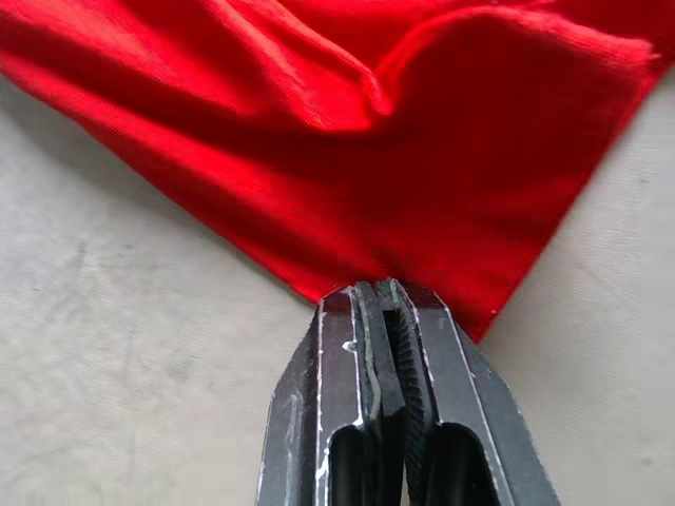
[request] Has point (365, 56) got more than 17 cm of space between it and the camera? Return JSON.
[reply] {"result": false}
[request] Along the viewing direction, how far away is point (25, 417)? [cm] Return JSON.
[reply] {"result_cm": 11.1}
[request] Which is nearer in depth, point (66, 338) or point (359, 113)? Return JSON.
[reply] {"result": "point (359, 113)"}
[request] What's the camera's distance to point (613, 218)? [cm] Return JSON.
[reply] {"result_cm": 9.6}
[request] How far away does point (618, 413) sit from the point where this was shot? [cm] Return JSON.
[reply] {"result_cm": 9.8}
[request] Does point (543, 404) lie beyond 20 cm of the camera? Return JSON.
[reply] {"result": false}
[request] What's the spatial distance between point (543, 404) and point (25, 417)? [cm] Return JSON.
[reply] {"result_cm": 13.6}
